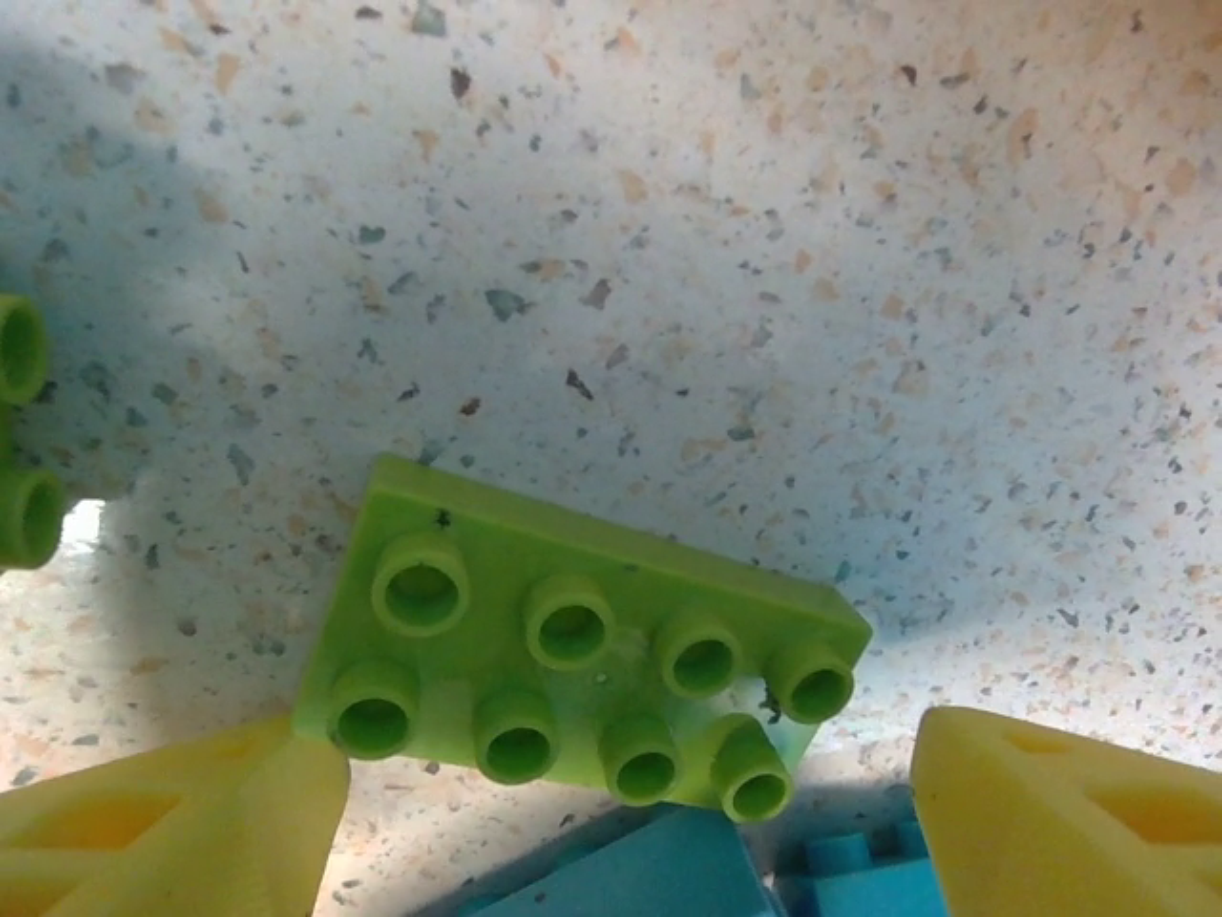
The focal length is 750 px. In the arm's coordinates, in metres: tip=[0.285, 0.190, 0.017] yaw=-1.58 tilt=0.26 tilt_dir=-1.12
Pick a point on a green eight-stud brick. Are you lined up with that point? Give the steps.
Green eight-stud brick: at (573, 660)
Spot straight below the gripper: (624, 743)
Offset right in the picture ≈ -0.006 m
Offset up in the picture ≈ 0.015 m
Picture right, in the arm's axes = (cos(yaw), sin(yaw)) = (cos(-1.58), sin(-1.58)) = (-0.009, -1.000)
Picture up, in the arm's axes = (-sin(yaw), cos(yaw)) = (1.000, -0.009)
Move = offset right × picture right + offset up × picture up = -0.006 × (-0.009, -1.000) + 0.015 × (1.000, -0.009) = (0.015, 0.006) m
Goal = tip + move = (0.285, 0.190) + (0.015, 0.006) = (0.300, 0.196) m
Length of the move = √(0.015² + 0.006²) = 0.016 m
Lined up (within 0.02 m)? 0.016 < 0.02, so yes
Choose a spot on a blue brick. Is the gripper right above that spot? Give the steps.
Blue brick: at (669, 879)
Spot straight below the gripper: (624, 743)
Offset right in the picture ≈ 0.004 m
Offset up in the picture ≈ -0.019 m
Picture right, in the arm's axes = (cos(yaw), sin(yaw)) = (cos(-1.58), sin(-1.58)) = (-0.009, -1.000)
Picture up, in the arm's axes = (-sin(yaw), cos(yaw)) = (1.000, -0.009)
Move = offset right × picture right + offset up × picture up = 0.004 × (-0.009, -1.000) + (-0.019) × (1.000, -0.009) = (-0.019, -0.004) m
Goal = tip + move = (0.285, 0.190) + (-0.019, -0.004) = (0.266, 0.186) m
Length of the move = √((-0.019)² + (-0.004)²) = 0.019 m
Lined up (within 0.02 m)? 0.019 < 0.02, so yes
